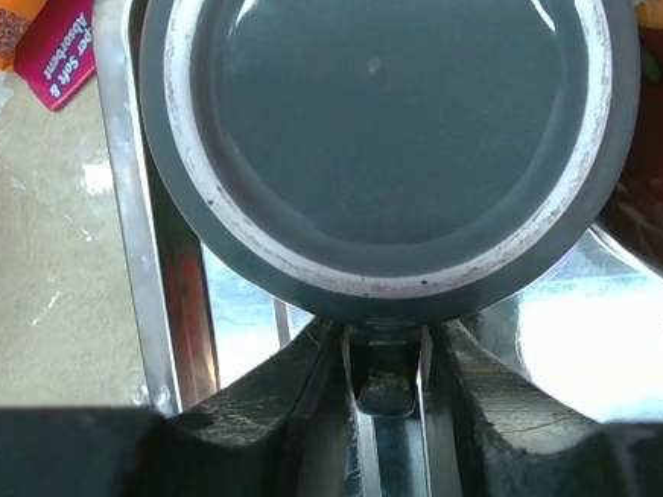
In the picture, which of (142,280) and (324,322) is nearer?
(324,322)

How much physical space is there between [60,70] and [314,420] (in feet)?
0.52

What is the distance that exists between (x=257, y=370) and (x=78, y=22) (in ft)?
0.45

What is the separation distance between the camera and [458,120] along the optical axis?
0.09 meters

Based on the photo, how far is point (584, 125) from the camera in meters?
0.09

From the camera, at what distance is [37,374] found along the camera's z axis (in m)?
0.21

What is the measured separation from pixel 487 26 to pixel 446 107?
14mm

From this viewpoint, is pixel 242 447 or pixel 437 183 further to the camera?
pixel 437 183

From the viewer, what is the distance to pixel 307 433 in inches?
2.66

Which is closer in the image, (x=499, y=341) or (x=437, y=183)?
(x=437, y=183)

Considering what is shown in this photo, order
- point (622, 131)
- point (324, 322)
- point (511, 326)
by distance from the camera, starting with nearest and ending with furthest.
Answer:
point (622, 131) → point (324, 322) → point (511, 326)

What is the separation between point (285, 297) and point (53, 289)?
5.12 inches

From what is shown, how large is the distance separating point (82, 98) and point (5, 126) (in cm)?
2.7

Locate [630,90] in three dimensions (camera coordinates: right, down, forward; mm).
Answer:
(48, -25, 91)

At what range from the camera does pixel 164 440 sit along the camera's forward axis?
0.04 metres

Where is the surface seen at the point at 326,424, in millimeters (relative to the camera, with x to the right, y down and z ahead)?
(-1, 21, 73)

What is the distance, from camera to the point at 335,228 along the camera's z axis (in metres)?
0.10

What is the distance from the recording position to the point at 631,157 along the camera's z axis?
12.6 centimetres

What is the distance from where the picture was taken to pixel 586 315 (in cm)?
18.4

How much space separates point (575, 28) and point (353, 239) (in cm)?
4.8

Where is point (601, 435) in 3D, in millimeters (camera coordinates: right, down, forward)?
(15, 11, 33)

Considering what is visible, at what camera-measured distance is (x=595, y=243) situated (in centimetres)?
17.9

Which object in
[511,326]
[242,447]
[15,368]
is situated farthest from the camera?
[15,368]
